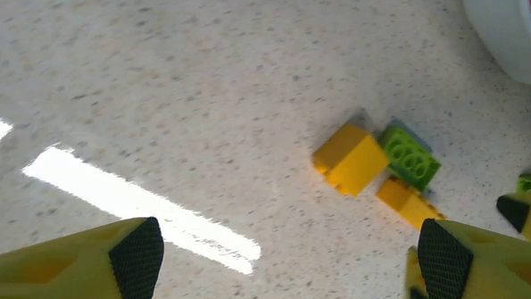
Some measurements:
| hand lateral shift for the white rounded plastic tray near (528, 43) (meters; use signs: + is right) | 0.168 |
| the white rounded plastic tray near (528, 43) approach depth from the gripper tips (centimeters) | 17.4 |
